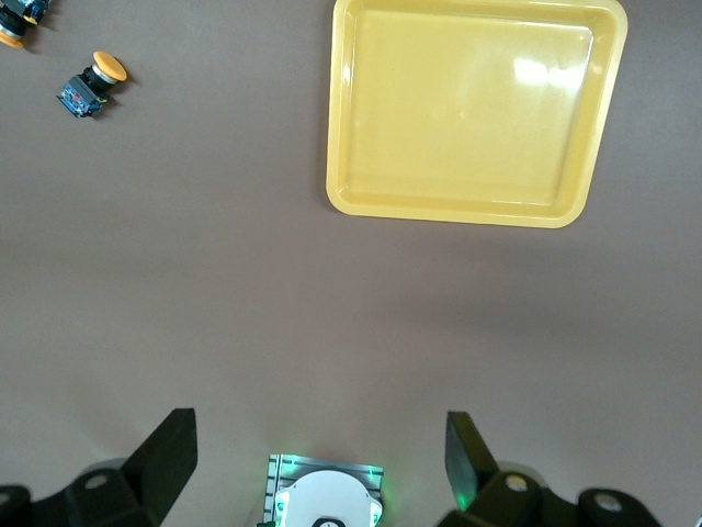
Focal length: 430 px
Depth reading at the yellow tray near (472,110)? (Unit: inches)

20.9 inches.

is the point at (385,327) further away than 50 inches from cam
Answer yes or no.

No.

what depth is the point at (634,21) at
(Unit: inches)

19.5 inches.

How far back from the lens is the point at (142,440)? (Unit: inches)

28.1 inches.

How far away from the viewer does the point at (635,255) sit? (Unit: inches)

23.2 inches.

What depth would a depth sensor at the camera report for the point at (319,100)? (Unit: inches)

20.9 inches.

i need the depth for the point at (539,463)
(Unit: inches)

28.2 inches.

